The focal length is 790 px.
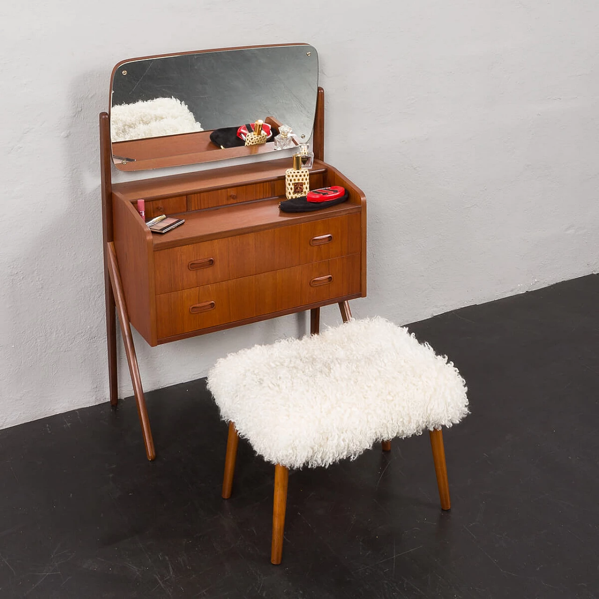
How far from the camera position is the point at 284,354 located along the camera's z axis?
2375 mm

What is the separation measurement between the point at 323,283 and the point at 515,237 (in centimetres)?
134

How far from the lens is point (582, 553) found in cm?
225

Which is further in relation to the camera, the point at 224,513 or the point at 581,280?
the point at 581,280

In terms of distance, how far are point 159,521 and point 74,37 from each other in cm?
152

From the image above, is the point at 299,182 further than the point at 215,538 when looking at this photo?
Yes

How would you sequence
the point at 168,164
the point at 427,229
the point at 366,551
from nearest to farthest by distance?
the point at 366,551, the point at 168,164, the point at 427,229

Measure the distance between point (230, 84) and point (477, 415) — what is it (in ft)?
4.86

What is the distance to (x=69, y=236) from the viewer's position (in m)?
2.73

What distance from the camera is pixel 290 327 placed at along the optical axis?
327cm

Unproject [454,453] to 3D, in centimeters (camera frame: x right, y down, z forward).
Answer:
(53, 53, 271)

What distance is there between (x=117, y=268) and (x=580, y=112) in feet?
7.45

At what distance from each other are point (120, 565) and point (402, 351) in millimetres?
1009

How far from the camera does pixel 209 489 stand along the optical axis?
2545mm

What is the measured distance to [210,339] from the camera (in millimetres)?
3129

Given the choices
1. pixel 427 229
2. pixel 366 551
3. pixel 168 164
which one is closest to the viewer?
pixel 366 551

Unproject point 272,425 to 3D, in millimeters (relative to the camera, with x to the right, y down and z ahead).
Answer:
(-70, 326, 2057)

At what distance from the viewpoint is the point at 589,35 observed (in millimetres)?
3539

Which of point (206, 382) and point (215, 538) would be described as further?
point (206, 382)

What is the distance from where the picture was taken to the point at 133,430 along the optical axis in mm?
2859

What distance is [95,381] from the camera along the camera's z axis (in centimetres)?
299

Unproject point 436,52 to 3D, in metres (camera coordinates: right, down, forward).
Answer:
(0.55, -0.98, 3.15)

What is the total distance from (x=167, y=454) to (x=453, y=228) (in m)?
1.63
